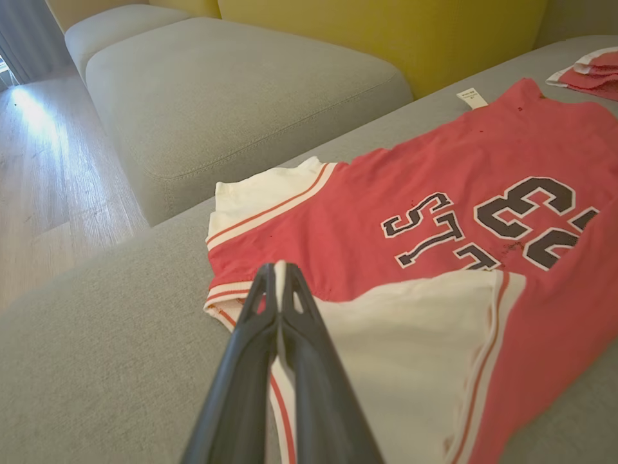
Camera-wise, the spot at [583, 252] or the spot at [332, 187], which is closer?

the spot at [583, 252]

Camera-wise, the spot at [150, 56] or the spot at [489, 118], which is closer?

the spot at [489, 118]

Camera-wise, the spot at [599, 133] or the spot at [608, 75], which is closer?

the spot at [599, 133]

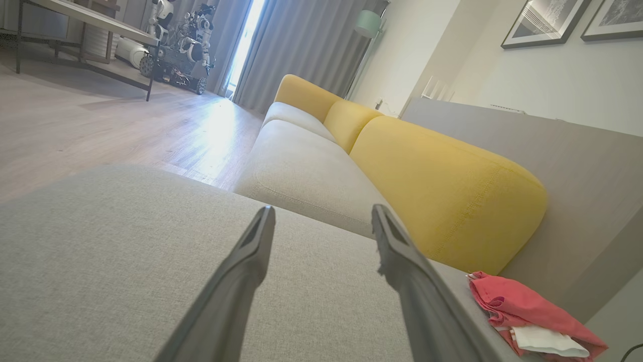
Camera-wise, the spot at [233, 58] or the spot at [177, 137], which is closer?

the spot at [177, 137]

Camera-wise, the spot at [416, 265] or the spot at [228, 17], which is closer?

the spot at [416, 265]

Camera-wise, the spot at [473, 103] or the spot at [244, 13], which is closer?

the spot at [473, 103]

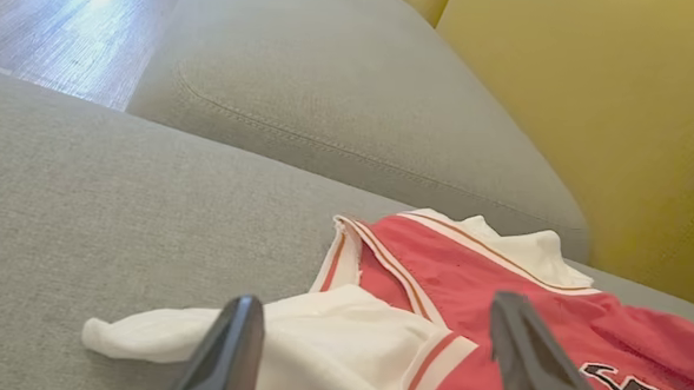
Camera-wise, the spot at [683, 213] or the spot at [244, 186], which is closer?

the spot at [244, 186]

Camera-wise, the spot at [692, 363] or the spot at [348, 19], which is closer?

the spot at [692, 363]

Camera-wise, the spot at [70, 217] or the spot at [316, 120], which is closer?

the spot at [70, 217]

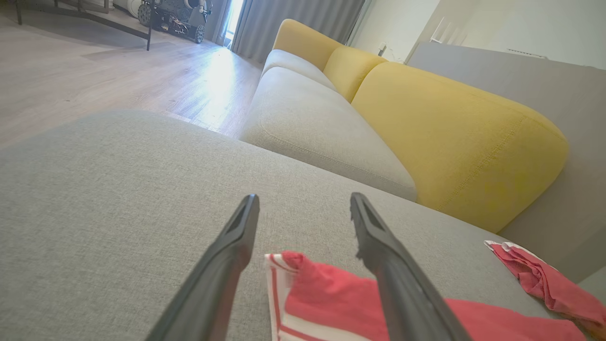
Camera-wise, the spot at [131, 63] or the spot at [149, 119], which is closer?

the spot at [149, 119]

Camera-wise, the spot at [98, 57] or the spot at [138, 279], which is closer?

the spot at [138, 279]

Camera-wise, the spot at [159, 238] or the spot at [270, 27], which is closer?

the spot at [159, 238]

